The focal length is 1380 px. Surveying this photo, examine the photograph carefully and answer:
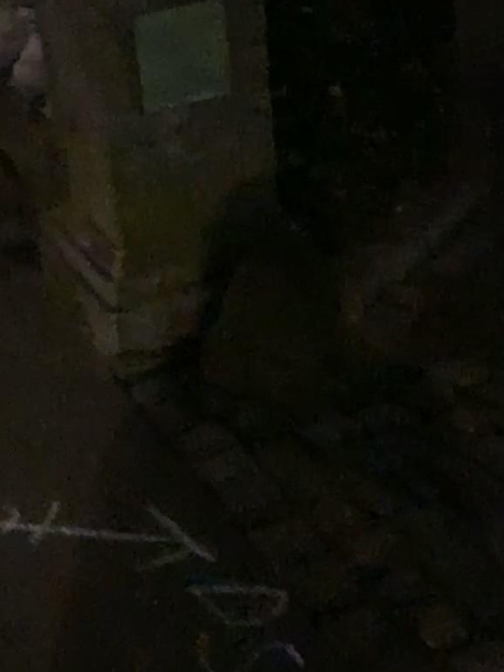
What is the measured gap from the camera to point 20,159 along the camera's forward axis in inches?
124

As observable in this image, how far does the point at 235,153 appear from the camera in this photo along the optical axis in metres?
2.53

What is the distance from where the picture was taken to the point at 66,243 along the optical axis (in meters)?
2.93

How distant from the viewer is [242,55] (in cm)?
246

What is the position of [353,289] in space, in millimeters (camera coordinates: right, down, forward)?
(213, -99, 2971)

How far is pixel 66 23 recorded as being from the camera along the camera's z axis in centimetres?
244

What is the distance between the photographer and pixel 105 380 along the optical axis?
2.49 metres

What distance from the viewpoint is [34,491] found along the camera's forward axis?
7.28 ft

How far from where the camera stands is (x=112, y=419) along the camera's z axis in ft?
7.81

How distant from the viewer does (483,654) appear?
6.16 feet
